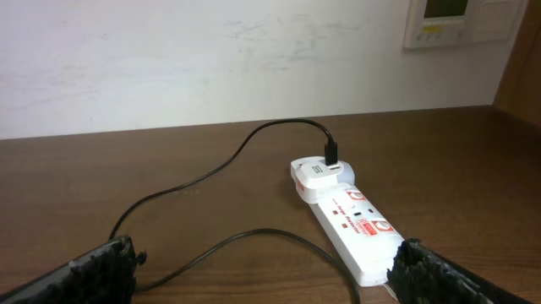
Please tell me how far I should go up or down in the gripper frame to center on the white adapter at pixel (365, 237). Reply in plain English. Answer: Go 12.8 centimetres down.
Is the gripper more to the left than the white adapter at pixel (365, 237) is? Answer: Yes
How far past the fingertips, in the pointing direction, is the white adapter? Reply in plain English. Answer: Looks like 15.0 centimetres.
